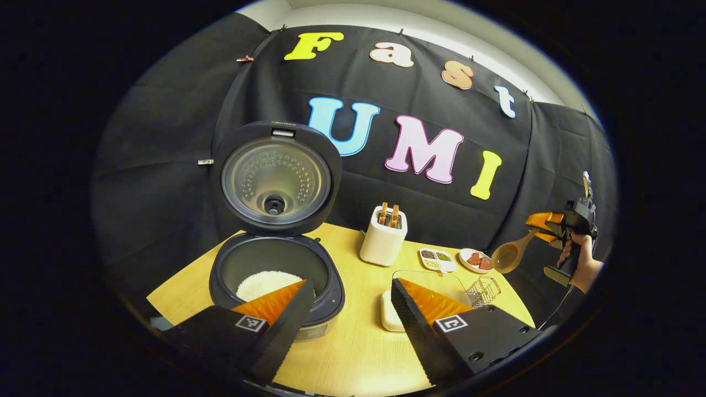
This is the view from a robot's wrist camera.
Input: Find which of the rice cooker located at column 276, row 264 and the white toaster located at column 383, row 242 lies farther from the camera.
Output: The white toaster.
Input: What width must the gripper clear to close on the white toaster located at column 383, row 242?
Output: 11.9 centimetres.
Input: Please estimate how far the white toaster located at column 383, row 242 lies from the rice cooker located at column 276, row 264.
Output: 31.7 centimetres.
